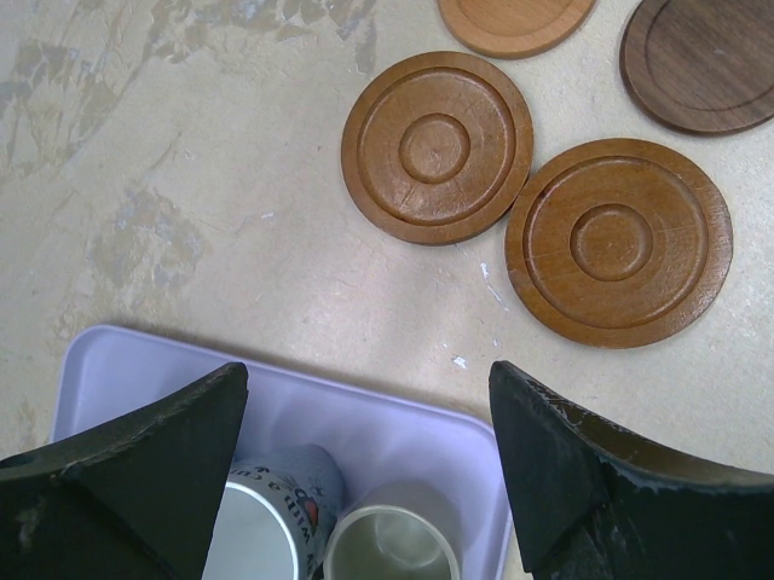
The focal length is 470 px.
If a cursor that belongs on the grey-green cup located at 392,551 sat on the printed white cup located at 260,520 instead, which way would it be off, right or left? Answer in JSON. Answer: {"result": "left"}
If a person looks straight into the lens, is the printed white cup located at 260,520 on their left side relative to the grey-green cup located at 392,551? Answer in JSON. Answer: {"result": "no"}
